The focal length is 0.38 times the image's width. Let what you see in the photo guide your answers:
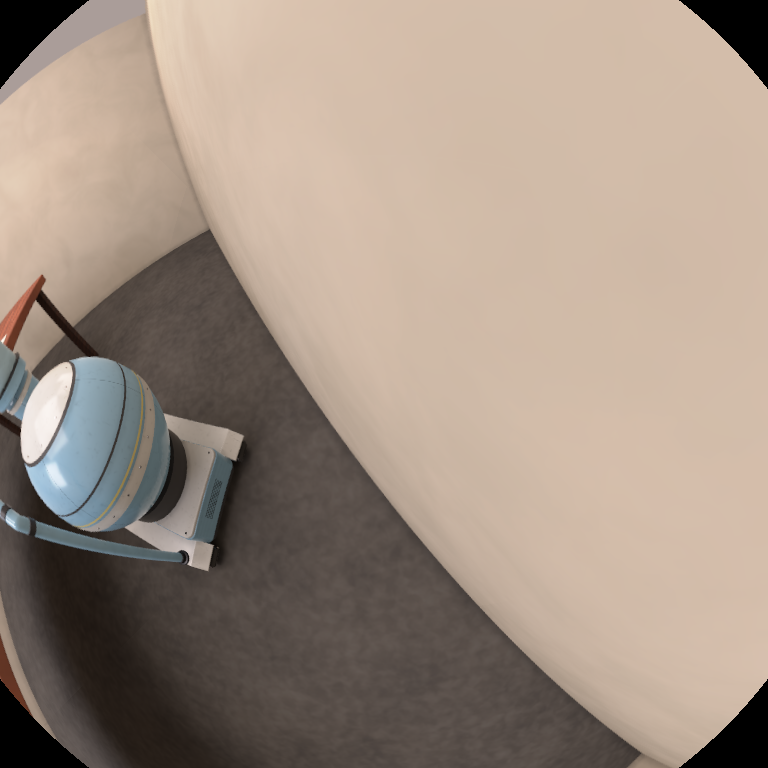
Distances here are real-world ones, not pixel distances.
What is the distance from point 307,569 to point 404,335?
38.77 inches

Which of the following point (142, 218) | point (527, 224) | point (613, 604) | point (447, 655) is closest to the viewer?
point (527, 224)

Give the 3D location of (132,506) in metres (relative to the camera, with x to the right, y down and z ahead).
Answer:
(-0.663, 0.323, 0.518)

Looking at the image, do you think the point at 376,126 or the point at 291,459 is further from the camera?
the point at 291,459

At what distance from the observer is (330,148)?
0.129 metres

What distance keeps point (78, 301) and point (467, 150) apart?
3459mm

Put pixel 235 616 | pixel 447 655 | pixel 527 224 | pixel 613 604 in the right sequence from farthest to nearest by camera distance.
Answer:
1. pixel 235 616
2. pixel 447 655
3. pixel 613 604
4. pixel 527 224

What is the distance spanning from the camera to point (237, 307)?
1.551 m

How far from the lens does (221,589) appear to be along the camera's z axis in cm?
78.5

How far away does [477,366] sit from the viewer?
0.143 m

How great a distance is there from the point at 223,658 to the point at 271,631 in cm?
27.4

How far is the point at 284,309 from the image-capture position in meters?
0.581

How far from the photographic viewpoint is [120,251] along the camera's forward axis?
1714 millimetres

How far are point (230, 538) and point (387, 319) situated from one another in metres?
1.109

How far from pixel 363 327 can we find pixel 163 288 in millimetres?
2411

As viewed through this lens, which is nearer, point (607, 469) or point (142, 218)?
point (607, 469)

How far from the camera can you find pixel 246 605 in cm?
76.1

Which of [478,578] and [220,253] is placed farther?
[220,253]

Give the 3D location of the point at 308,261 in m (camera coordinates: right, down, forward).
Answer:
(-0.077, -0.126, 0.275)

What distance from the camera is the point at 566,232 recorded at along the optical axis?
65 millimetres

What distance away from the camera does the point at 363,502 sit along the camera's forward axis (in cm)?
98.1

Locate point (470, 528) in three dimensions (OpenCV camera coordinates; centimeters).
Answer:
(10.5, 17.6, 31.4)

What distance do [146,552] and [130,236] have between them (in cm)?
273.2
